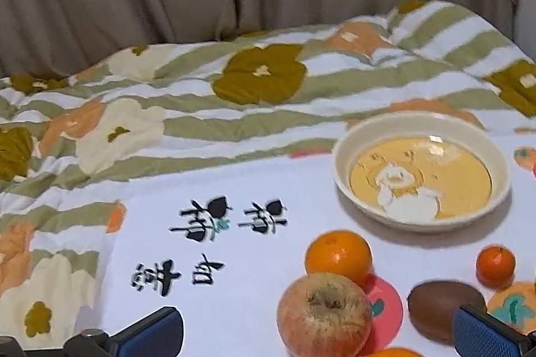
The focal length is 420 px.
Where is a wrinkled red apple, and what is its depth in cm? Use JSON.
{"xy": [324, 320], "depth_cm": 28.5}
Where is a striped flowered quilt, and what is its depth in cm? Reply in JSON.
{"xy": [43, 157], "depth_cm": 93.6}
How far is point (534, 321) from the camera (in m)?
0.326
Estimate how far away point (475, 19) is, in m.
1.094
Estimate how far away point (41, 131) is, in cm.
101.3
